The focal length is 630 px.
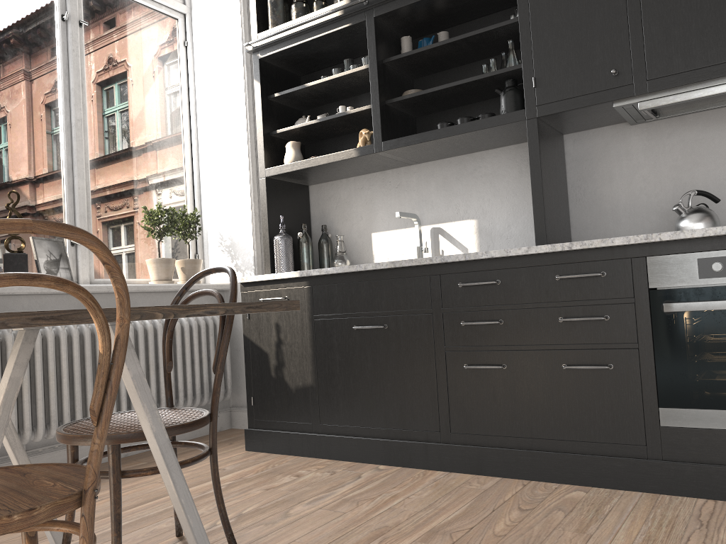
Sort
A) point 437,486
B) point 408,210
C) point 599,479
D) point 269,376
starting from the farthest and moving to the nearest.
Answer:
point 408,210 > point 269,376 > point 437,486 > point 599,479

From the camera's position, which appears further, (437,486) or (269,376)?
(269,376)

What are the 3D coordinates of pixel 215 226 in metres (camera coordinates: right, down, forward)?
(-1.00, -0.35, 4.25)

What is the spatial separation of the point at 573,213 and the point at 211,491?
2.11 m

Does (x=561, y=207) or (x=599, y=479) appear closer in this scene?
(x=599, y=479)

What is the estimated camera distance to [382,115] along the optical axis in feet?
10.6

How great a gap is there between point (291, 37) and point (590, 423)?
2554 millimetres

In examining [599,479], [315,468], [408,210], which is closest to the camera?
[599,479]

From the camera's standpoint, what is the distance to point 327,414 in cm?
314

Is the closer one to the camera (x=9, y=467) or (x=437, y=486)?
(x=9, y=467)

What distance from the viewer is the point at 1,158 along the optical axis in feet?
10.8

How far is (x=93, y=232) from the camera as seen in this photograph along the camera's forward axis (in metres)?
3.69

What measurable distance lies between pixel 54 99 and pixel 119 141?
44 centimetres

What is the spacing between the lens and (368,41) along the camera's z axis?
325 centimetres

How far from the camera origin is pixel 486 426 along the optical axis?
2.67 meters

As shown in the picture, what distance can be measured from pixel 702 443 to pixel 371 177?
223 centimetres

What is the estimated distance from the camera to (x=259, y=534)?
2.13 metres

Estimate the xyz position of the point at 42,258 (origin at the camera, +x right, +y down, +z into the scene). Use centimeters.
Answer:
(-165, -10, 324)

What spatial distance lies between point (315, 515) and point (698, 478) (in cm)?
137

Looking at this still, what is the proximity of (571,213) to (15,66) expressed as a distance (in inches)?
119

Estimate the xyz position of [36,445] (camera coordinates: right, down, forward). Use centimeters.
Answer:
(-160, 83, 308)

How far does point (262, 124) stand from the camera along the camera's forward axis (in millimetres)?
3657

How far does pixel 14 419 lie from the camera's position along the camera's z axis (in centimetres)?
283
